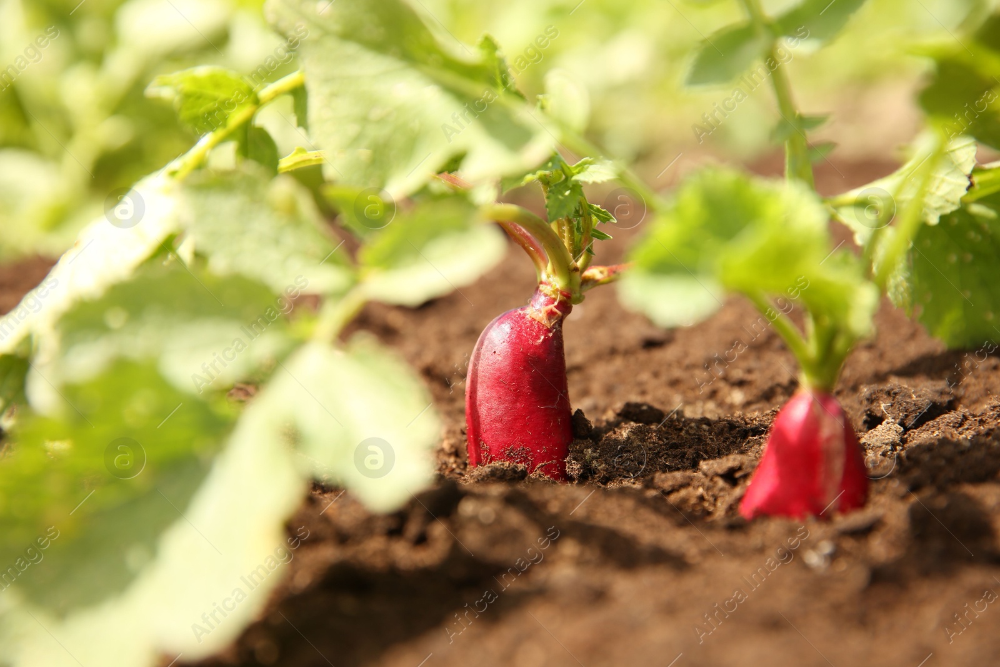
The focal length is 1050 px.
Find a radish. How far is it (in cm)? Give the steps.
Pixel: (535, 330)
Edge pixels: (511, 462), (568, 165)
Apparent size = sqrt((568 - 511)^2 + (462 - 165)^2) = 302 px
Physical size: about 7.0 cm
Depth = focal length * physical size / apparent size = 1050 * 7.0 / 302 = 24.3 cm
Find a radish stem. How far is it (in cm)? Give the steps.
Pixel: (540, 235)
Edge pixels: (502, 204), (573, 292)
Apparent size = sqrt((573 - 502)^2 + (292 - 204)^2) = 113 px
Physical size: about 2.4 cm
Depth = focal length * physical size / apparent size = 1050 * 2.4 / 113 = 22.3 cm
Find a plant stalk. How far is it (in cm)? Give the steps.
Pixel: (231, 126)
Edge pixels: (171, 174), (301, 71)
Apparent size = sqrt((301 - 171)^2 + (174 - 71)^2) = 166 px
Physical size: about 3.7 cm
Depth = focal length * physical size / apparent size = 1050 * 3.7 / 166 = 23.4 cm
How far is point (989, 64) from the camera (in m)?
0.182
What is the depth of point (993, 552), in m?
0.188
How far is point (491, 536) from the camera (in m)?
0.192
